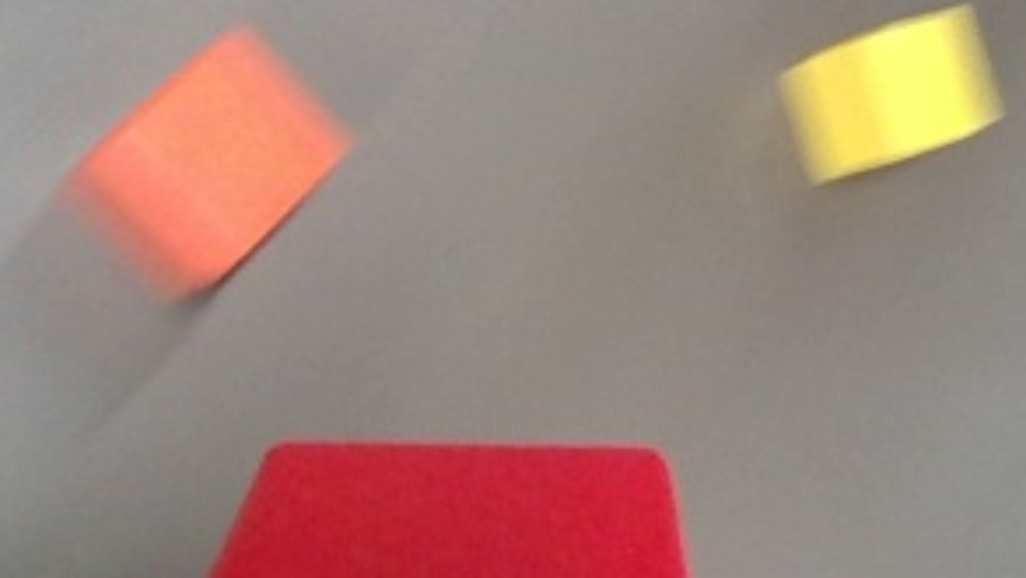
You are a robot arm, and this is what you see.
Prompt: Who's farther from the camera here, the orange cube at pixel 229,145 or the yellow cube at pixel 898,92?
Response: the yellow cube

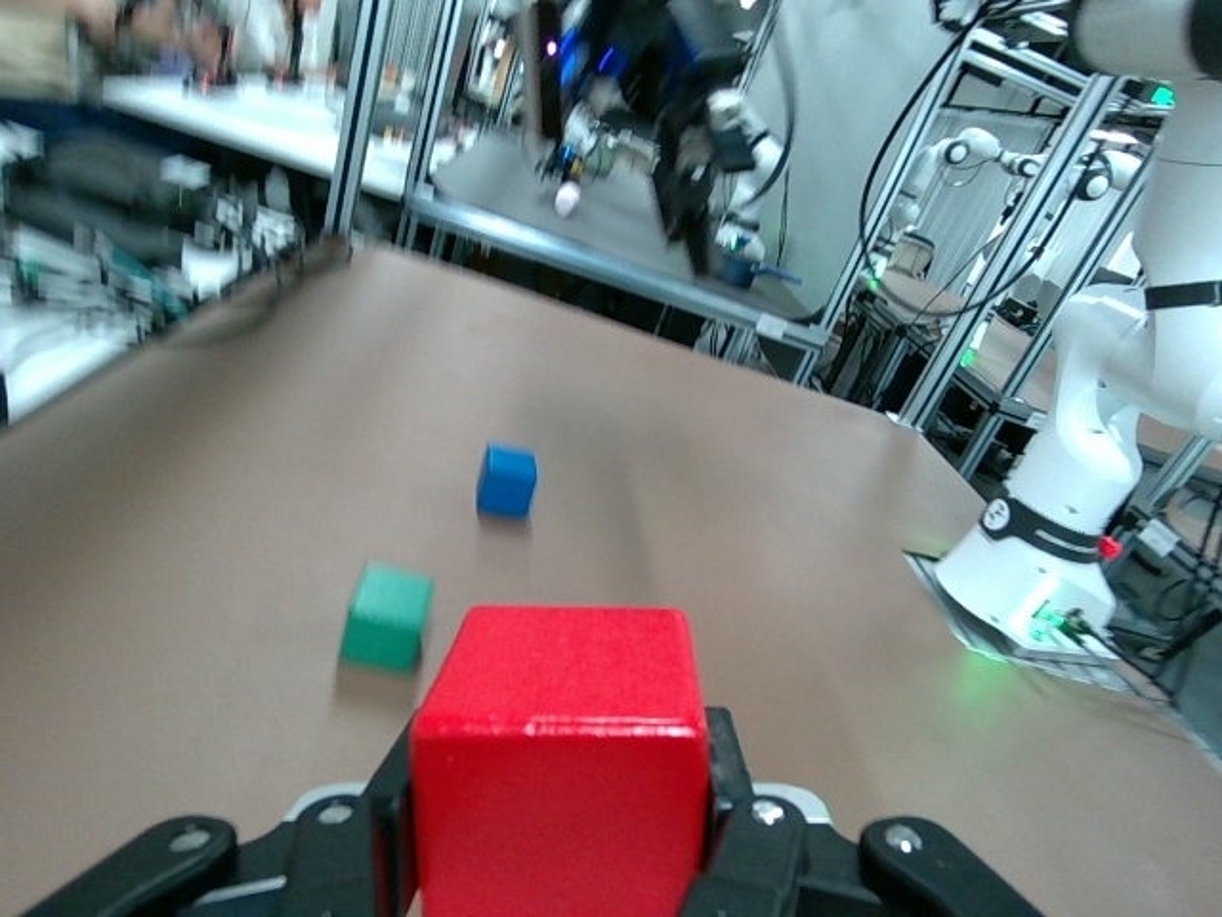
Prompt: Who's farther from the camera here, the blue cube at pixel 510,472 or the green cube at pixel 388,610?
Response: the blue cube

